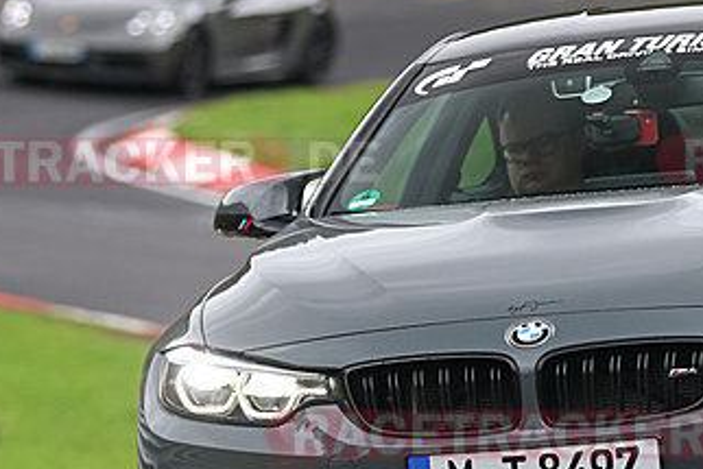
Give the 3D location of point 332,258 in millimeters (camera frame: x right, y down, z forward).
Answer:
(-43, 56, 14946)

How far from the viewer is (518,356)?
44.4ft

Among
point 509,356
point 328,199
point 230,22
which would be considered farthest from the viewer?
point 230,22

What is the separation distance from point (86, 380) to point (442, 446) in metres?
18.0

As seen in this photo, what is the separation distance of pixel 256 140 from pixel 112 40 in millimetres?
6022

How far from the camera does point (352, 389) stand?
13.8m

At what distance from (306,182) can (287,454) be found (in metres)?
3.15

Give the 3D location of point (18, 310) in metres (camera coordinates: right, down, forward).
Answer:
(-1.89, 0.43, 36.39)

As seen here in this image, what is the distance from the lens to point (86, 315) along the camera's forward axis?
36.1m

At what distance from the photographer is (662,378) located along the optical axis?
532 inches

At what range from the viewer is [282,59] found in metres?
62.8

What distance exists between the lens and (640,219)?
1470cm

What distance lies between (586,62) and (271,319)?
2467 millimetres

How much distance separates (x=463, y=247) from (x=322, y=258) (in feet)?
1.70

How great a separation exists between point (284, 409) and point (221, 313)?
0.85 metres

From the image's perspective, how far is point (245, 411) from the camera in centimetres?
1402

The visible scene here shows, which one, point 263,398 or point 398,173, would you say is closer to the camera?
point 263,398

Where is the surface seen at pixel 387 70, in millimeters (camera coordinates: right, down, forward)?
(360, -1636, 63826)

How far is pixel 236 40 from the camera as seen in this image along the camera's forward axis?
204 feet

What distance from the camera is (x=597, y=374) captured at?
13546mm

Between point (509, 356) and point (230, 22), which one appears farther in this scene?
point (230, 22)

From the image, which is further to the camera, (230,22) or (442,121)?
(230,22)

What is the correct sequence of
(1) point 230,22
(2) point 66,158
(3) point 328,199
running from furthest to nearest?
(1) point 230,22, (2) point 66,158, (3) point 328,199
